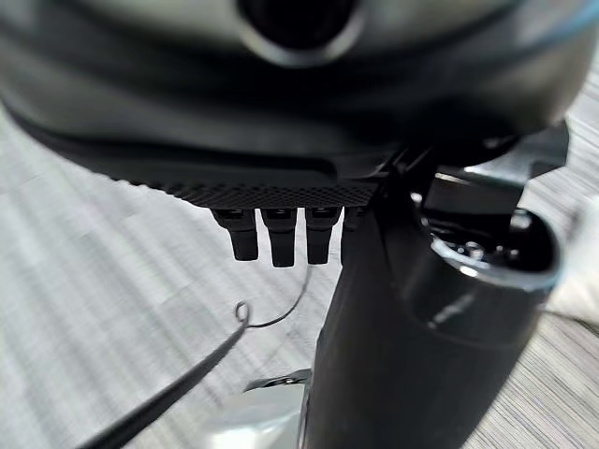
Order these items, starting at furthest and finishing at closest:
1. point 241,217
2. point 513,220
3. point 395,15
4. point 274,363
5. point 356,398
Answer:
point 274,363 → point 241,217 → point 356,398 → point 513,220 → point 395,15

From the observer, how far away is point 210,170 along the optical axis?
0.065 meters

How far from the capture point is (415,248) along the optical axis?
0.212 feet

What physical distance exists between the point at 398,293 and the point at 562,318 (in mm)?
805

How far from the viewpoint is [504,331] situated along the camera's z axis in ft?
0.204

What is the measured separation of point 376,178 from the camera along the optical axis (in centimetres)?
7.4

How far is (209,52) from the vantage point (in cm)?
4.6

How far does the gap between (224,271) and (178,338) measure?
195 millimetres

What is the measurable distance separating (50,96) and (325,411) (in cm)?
11.6

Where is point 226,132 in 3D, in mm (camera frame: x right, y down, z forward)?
(-17, -21, 57)

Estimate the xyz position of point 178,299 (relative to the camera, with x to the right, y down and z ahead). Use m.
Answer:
(-0.357, 0.170, 0.753)

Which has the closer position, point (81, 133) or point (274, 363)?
point (81, 133)

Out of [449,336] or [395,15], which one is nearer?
[395,15]

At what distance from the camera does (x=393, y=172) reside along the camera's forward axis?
70 mm

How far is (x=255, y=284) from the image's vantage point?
745 millimetres

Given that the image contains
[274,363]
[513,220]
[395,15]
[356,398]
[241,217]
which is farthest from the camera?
[274,363]

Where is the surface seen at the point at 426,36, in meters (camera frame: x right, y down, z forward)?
(0.018, -0.031, 0.044)

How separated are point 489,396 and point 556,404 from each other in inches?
29.86

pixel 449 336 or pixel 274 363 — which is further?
pixel 274 363

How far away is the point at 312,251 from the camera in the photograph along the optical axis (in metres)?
0.170

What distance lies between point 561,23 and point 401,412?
90 millimetres

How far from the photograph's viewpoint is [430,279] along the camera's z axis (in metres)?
0.063

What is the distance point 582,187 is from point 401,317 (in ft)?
3.270
